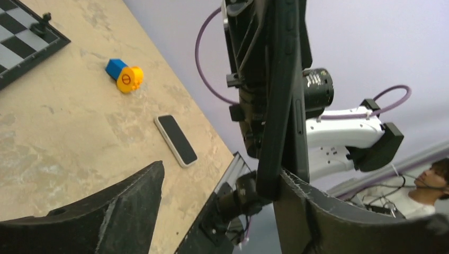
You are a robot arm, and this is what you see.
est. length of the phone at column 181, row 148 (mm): 150
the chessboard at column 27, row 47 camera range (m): 0.380
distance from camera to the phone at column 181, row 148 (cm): 59.3
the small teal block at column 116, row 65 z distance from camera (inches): 20.5
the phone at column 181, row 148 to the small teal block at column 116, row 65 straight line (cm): 25.0
